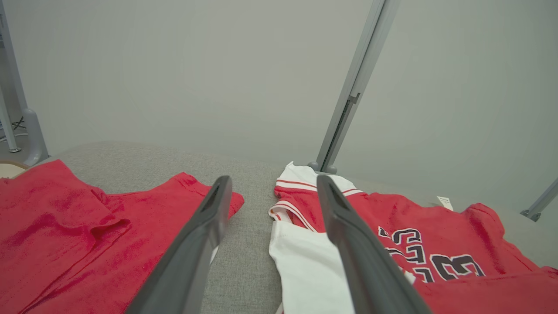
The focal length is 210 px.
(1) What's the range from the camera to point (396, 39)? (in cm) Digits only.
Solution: 58.4
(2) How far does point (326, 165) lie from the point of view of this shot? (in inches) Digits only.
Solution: 30.4
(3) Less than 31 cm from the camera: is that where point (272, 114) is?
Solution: no
